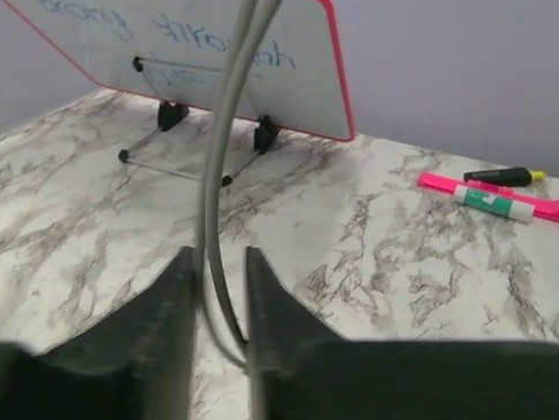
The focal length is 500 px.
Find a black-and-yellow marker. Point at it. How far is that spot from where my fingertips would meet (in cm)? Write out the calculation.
Where the fingertips would meet: at (221, 258), depth ≈ 14.9 cm
Black-and-yellow marker: at (505, 176), depth ≈ 59.5 cm
Forward = object depth − fingertip depth = 59.5 − 14.9 = 44.6 cm
Right of the fingertips ≈ 32.1 cm
Down from the fingertips ≈ -4.2 cm
Straight-line distance = √(forward² + right² + down²) = √(44.6² + 32.1² + (-4.2)²) = 55.1 cm
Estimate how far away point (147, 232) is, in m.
0.515
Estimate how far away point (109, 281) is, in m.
0.454
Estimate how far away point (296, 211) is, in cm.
55.1
